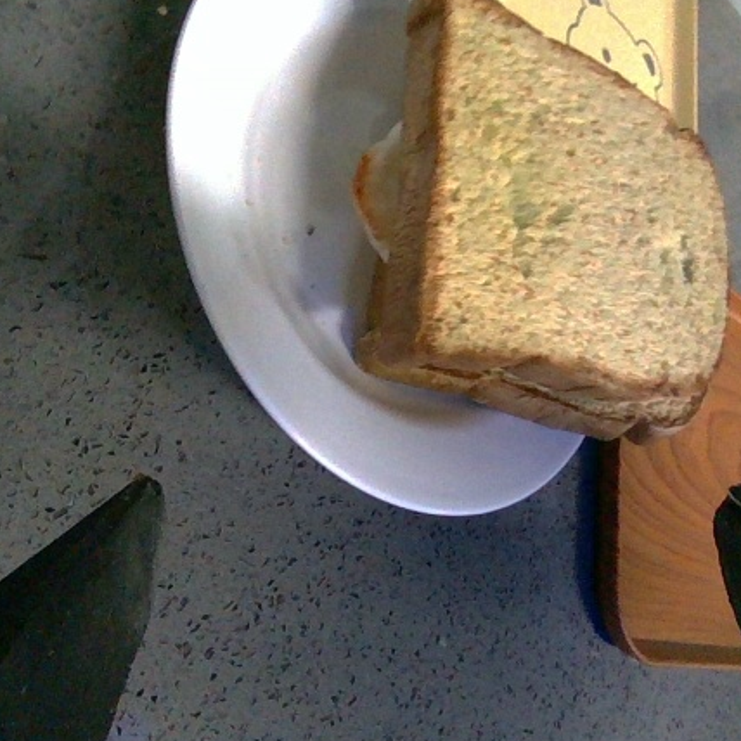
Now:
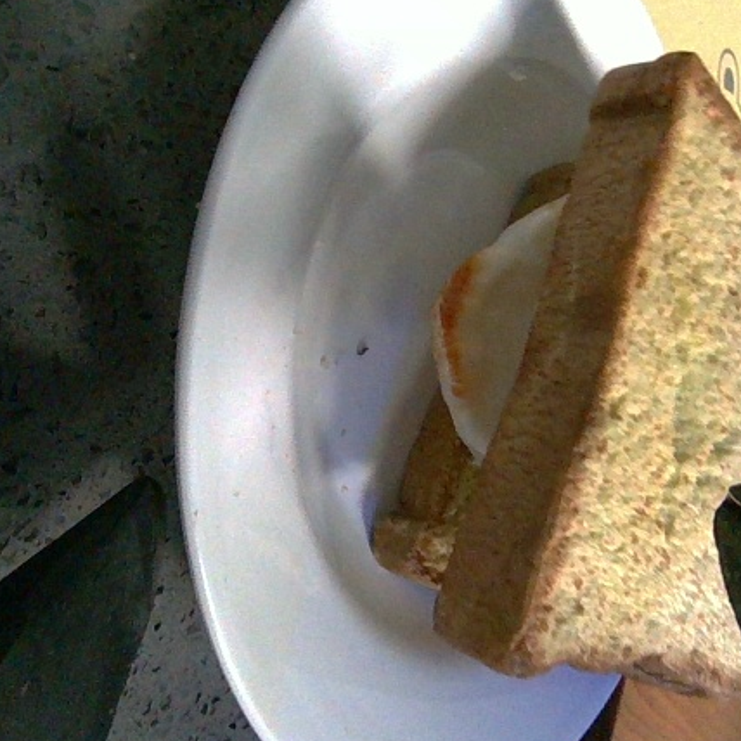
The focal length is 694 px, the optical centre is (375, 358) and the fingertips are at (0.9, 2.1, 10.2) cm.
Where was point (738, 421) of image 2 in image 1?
[566, 199]
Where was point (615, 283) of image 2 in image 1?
[431, 120]
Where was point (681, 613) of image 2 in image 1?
[557, 329]
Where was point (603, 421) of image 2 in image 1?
[445, 203]
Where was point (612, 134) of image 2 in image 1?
[418, 38]
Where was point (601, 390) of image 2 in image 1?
[438, 184]
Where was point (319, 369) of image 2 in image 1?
[282, 245]
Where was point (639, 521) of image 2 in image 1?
[497, 266]
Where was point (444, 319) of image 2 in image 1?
[356, 193]
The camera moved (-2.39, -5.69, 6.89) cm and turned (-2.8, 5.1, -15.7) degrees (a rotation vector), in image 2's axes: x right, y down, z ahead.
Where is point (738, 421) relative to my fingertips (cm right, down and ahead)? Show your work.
Same point in image 1: (566, 199)
Lens distortion: small
Without the rotation = (566, 199) rotated by (2.8, -5.1, 15.7) degrees = (543, 216)
Shift in y = 216 − 421 = -205 px
Pixels from centre = 216 − 358 = -142 px
Depth = (focal length × move down − pixels from centre × move ahead) ÷ shift = (694 × (-5.69) − (-142) × 6.89) ÷ (-205) = (-3948.86 − (-978.38)) ÷ (-205) = -2970.48 ÷ (-205) = 14.5 cm
Right of the camera = (x − centre x) × depth ÷ focal length = (738 − 375) × 14.5 ÷ 694 = 7.6 cm
Down from the camera = (y − centre y) × depth ÷ focal length = (421 − 358) × 14.5 ÷ 694 = 1.3 cm
Offset = (right, down, depth) − fingertips = (7.6, 1.3, 14.5) − (0.9, 2.1, 10.2) = (6.7, -0.8, 4.3) cm
Is that point where the fingertips would close? no
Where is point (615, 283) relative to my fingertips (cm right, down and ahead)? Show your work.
Same point in image 1: (431, 120)
Lens distortion: small
Without the rotation = (431, 120) rotated by (2.8, -5.1, 15.7) degrees = (438, 100)
Shift in y = 100 − 283 = -183 px
Pixels from centre = 100 − 358 = -258 px
Depth = (focal length × move down − pixels from centre × move ahead) ÷ shift = (694 × (-5.69) − (-258) × 6.89) ÷ (-183) = (-3948.86 − (-1777.62)) ÷ (-183) = -2171.24 ÷ (-183) = 11.9 cm
Right of the camera = (x − centre x) × depth ÷ focal length = (615 − 375) × 11.9 ÷ 694 = 4.1 cm
Down from the camera = (y − centre y) × depth ÷ focal length = (283 − 358) × 11.9 ÷ 694 = -1.3 cm
Offset = (right, down, depth) − fingertips = (4.1, -1.3, 11.9) − (0.9, 2.1, 10.2) = (3.2, -3.4, 1.7) cm
Is that point where the fingertips would close? no
